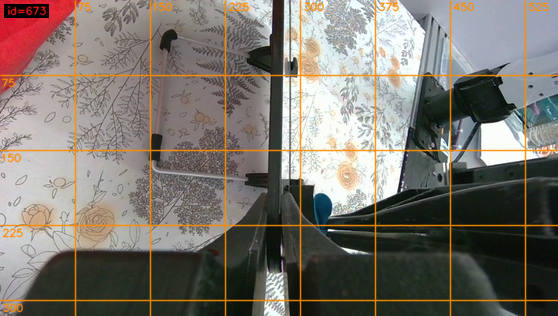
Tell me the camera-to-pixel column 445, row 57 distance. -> About 697 mm
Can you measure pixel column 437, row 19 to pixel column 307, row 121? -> About 573 mm
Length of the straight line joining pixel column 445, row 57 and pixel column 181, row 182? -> About 714 mm
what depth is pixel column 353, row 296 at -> About 30 mm
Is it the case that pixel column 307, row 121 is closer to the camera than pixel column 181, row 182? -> No
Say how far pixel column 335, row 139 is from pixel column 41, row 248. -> About 346 mm
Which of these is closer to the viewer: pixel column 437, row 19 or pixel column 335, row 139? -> Pixel column 335, row 139
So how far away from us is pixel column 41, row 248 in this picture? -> About 212 mm
